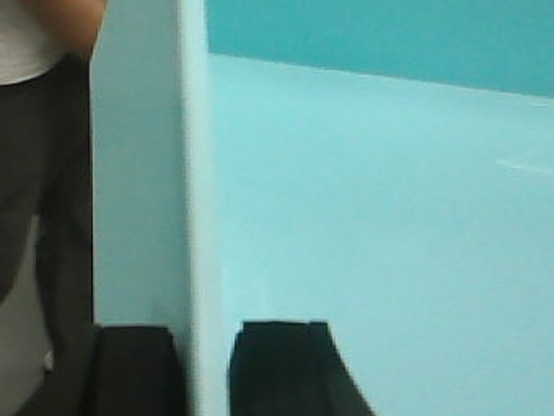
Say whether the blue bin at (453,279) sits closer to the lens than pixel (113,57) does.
nope
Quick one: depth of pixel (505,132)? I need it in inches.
approx. 11.1 inches
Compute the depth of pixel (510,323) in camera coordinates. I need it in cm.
approx. 25.7 centimeters
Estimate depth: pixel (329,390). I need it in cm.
approx. 9.7 centimeters
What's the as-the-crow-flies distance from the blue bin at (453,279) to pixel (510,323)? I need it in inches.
approx. 0.8 inches
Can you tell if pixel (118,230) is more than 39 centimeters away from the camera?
nope
